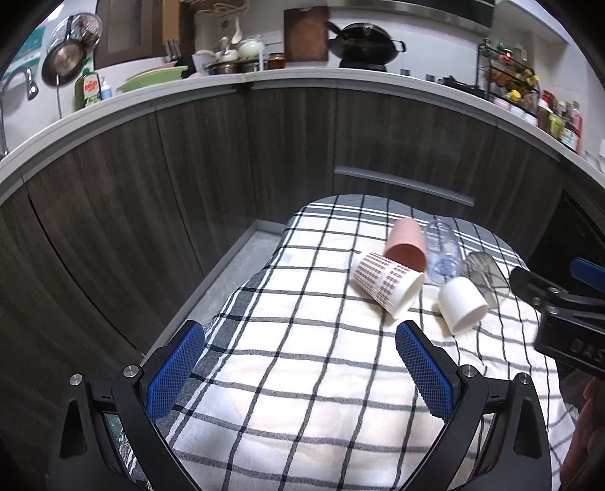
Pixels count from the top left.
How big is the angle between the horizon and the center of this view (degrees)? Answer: 39
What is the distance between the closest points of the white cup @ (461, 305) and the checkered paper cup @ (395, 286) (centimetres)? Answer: 2.9
